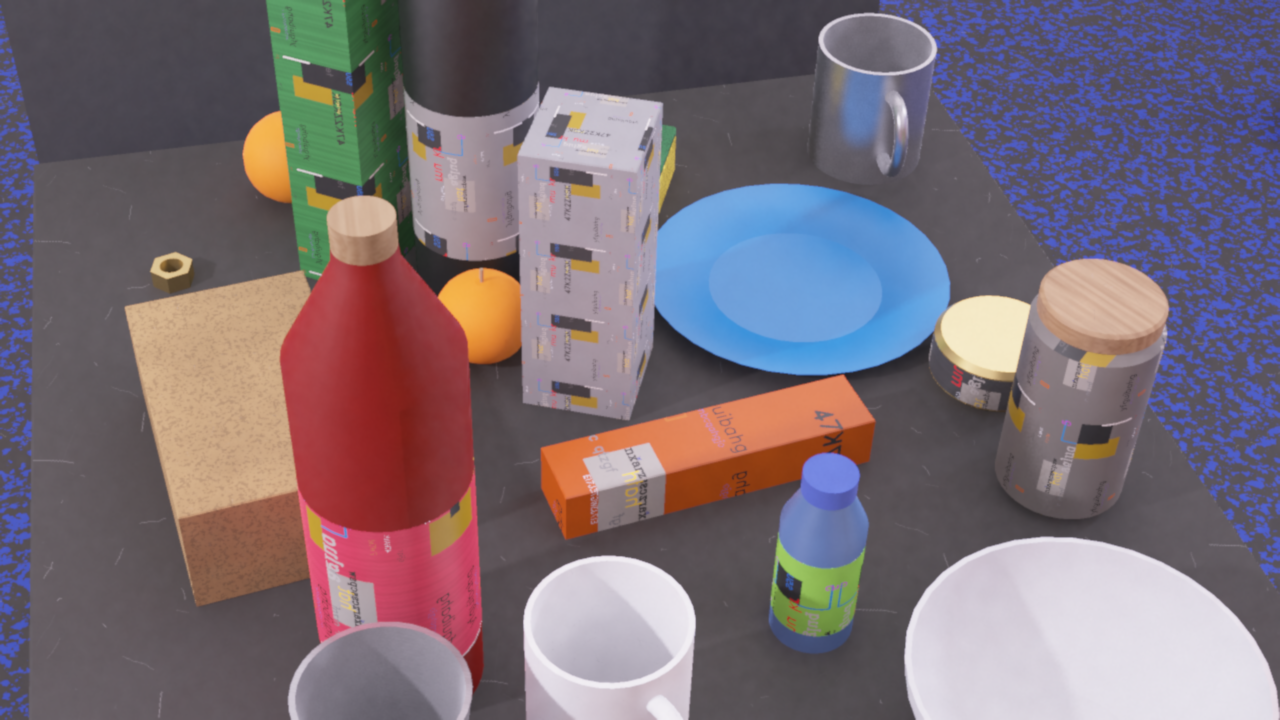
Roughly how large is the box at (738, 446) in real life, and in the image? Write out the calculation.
Physical span ≈ 20.8 cm
Opposite edges: (545, 495), (870, 414)
Span in pixels = √((870 - 545)² + (495 - 414)²) = 335 px
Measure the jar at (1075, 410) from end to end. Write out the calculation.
Physical span ≈ 16.0 cm
Opposite edges: (1049, 516), (1113, 262)
Span in pixels = √((1113 - 1049)² + (516 - 262)²) = 262 px
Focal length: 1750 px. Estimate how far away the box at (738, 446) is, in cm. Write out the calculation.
Distance from the camera = focal length × physical span / span in pixels = 1750 × 20.8 / 335 = 108.7 cm
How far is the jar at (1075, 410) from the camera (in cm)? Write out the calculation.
Distance from the camera = focal length × physical span / span in pixels = 1750 × 16.0 / 262 = 106.9 cm
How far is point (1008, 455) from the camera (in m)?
1.07
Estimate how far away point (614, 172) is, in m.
1.00
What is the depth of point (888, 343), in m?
1.18
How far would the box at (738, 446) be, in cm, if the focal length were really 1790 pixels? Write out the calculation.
Distance from the camera = focal length × physical span / span in pixels = 1790 × 20.8 / 335 = 111.1 cm
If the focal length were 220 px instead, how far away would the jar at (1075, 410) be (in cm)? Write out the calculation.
Distance from the camera = focal length × physical span / span in pixels = 220 × 16.0 / 262 = 13.4 cm
